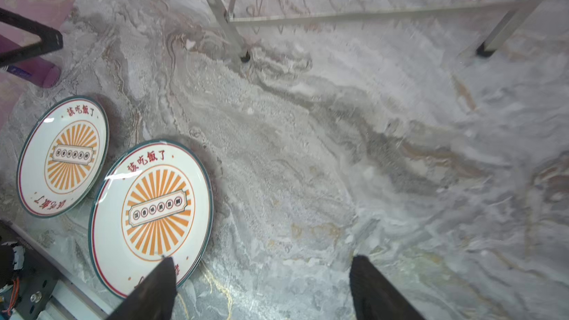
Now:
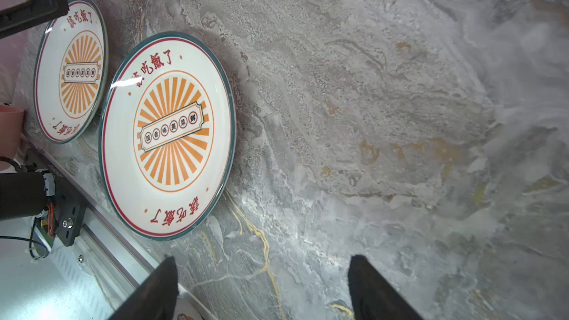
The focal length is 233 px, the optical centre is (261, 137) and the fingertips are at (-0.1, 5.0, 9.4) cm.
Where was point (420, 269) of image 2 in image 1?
[325, 305]
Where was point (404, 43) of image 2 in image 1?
[313, 166]
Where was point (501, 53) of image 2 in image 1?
[356, 178]
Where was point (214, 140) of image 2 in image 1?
[195, 219]
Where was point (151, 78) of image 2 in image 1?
[144, 168]
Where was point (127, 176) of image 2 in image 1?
[113, 247]
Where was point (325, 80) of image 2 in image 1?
[271, 183]
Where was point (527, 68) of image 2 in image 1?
[366, 187]
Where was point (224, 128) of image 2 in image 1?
[204, 210]
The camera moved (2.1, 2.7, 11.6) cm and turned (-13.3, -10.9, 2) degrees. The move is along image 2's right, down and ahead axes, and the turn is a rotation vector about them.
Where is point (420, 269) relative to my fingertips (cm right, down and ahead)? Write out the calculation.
Match in image 1: (325, 305)
Lens distortion: small
Corrected for the turn = (325, 305) rotated by (13.3, 10.9, -2) degrees = (369, 239)
Parallax in x = 369 - 420 = -51 px
Pixels from centre = 369 - 261 = 108 px
Depth = (focal length * move right - pixels from centre * move ahead) / parallax = (233 * 2.1 - 108 * 11.6) / (-51) = (489.3 - 1252.8) / (-51) = -763.5 / (-51) = 15.0 cm
Right of the camera: about 10.3 cm
Down from the camera: about 8.1 cm
Offset = (right, down, depth) - fingertips = (10.3, 8.1, 15.0) - (-0.1, 5.0, 9.4) = (10.4, 3.1, 5.6) cm
Is that point where the fingertips would close? no
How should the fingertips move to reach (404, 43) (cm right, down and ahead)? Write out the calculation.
Match in image 1: (313, 166)
Lens distortion: small, but non-square pixels can throw off triangulation
Depth by eye: about 16.5 cm
Right of the camera: about 10.1 cm
Down from the camera: about -6.2 cm
Offset = (right, down, depth) - fingertips = (10.1, -6.2, 16.5) - (-0.1, 5.0, 9.4) = (10.2, -11.2, 7.1) cm
Is that point where the fingertips would close? no
